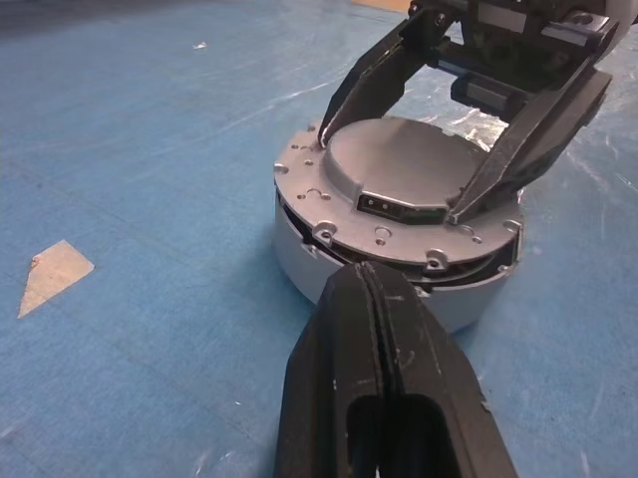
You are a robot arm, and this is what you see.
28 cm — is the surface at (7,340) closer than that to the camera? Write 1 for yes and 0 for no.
1
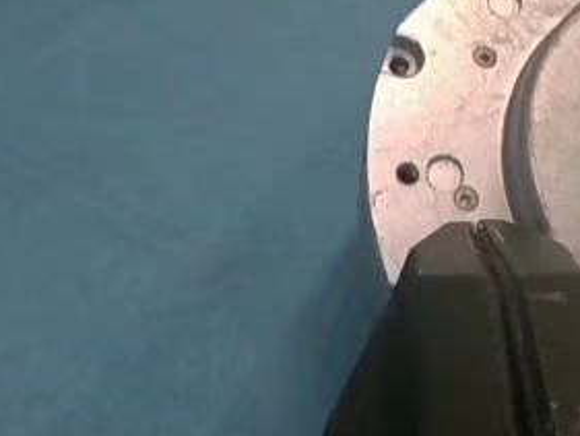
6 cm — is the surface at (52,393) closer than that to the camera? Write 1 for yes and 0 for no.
0
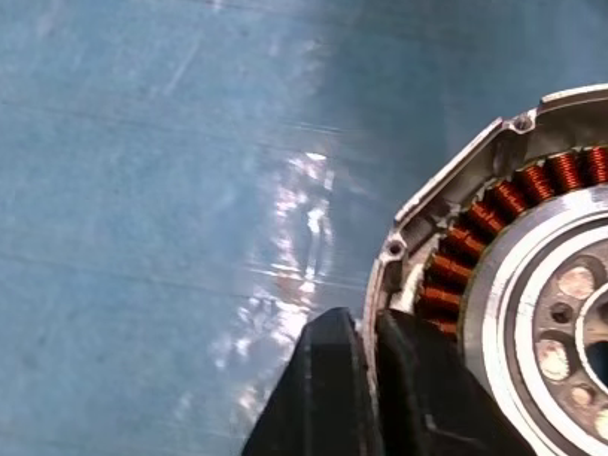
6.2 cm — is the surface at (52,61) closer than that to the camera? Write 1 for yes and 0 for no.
0
